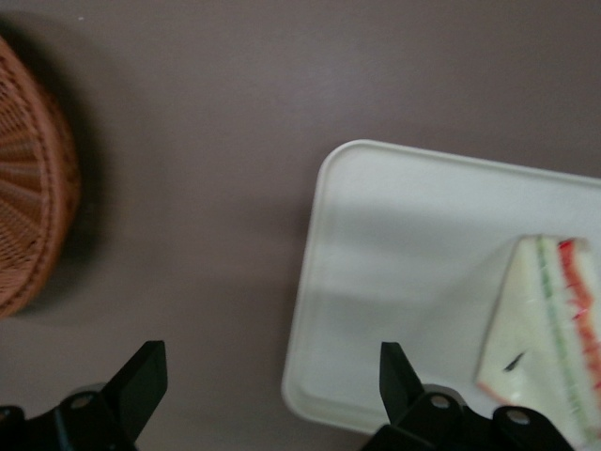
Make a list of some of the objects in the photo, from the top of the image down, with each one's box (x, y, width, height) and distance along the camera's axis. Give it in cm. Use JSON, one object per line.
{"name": "brown wicker basket", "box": [0, 39, 80, 279], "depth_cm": 33.5}
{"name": "white tray", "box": [283, 141, 318, 292], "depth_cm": 30.9}
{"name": "sandwich", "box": [476, 236, 125, 213], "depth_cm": 31.4}

